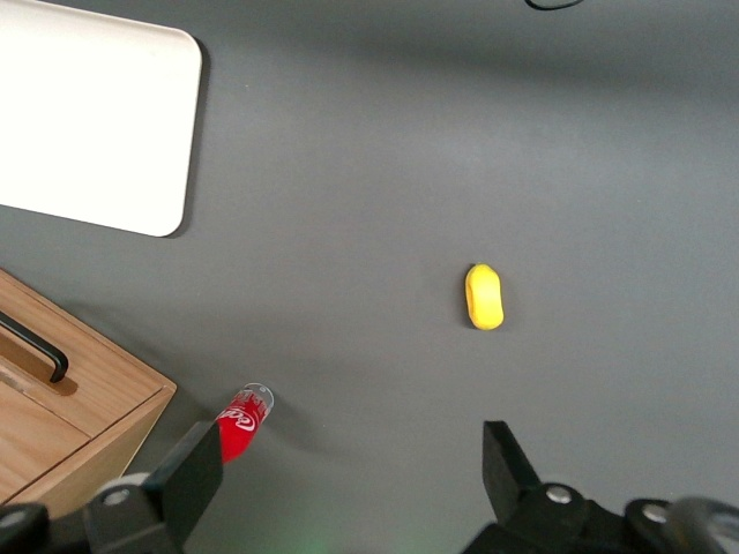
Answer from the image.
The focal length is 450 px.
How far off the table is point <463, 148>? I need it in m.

0.000

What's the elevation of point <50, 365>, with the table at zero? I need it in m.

0.109

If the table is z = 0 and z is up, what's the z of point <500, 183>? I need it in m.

0.000

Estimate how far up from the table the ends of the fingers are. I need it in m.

0.454

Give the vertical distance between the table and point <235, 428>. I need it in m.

0.110

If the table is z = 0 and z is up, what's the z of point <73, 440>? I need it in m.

0.180

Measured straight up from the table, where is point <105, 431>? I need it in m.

0.149

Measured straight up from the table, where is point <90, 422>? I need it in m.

0.149

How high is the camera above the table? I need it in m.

0.596

